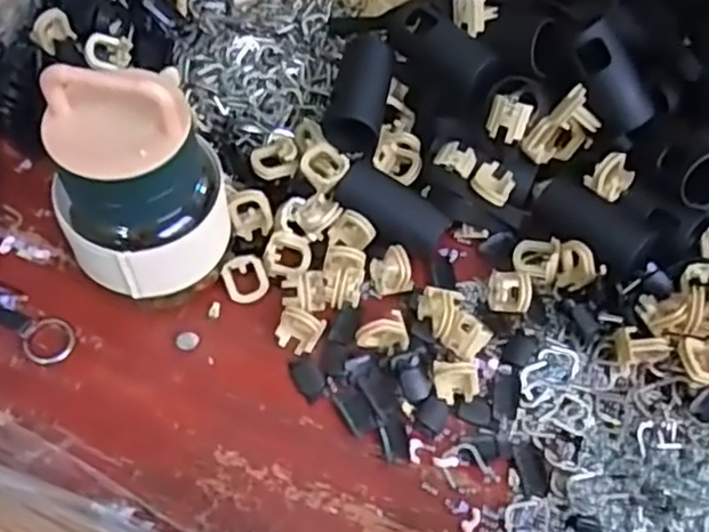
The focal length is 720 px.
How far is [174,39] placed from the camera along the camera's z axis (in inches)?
17.40

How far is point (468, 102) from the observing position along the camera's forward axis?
38.9cm

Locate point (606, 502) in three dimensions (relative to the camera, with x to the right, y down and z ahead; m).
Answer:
(0.116, 0.109, 0.330)

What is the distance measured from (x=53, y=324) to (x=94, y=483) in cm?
8.7

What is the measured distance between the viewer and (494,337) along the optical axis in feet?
1.231

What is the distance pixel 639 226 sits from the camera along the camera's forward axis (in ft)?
1.279

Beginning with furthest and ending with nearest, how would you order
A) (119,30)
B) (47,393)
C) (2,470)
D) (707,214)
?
1. (119,30)
2. (707,214)
3. (47,393)
4. (2,470)

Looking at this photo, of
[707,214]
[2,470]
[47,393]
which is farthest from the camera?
[707,214]

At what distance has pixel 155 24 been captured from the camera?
442 millimetres

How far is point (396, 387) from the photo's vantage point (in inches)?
14.00

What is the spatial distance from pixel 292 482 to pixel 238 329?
8.3 centimetres

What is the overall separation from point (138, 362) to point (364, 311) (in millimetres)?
118

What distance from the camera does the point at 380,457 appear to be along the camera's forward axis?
0.343 metres

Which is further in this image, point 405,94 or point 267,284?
point 405,94

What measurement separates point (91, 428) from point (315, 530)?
0.383 ft

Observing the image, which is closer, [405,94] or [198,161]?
[198,161]

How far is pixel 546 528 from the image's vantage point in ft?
1.078

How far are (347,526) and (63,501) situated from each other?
0.413ft

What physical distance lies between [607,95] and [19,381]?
1.097ft

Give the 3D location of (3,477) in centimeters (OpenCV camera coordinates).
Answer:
(-15.3, 9.2, 31.3)

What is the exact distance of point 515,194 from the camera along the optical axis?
1.302 feet

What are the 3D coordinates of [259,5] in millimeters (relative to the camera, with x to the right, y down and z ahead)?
(-61, -168, 461)

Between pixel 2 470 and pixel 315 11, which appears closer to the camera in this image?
pixel 2 470
